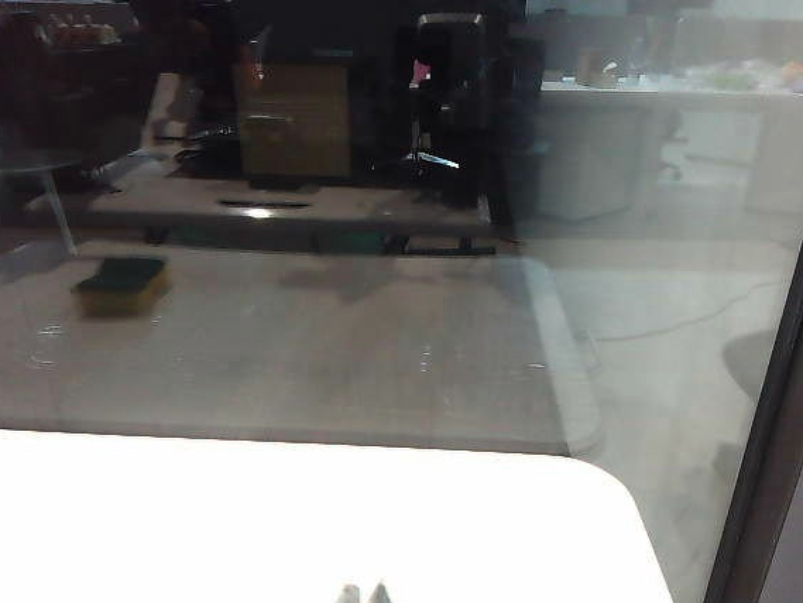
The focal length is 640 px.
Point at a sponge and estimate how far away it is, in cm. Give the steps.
Position in the image: (127, 285)
Endpoints: (75, 286), (168, 286)
Size in pixels = 168 - 75 = 93 px
Physical size ≈ 6.5 cm
Depth = focal length · physical size / size in pixels = 640 · 6.5 / 93 = 44.7 cm
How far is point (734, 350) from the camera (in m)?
0.46
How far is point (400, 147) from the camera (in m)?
0.40
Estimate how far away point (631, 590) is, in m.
0.37
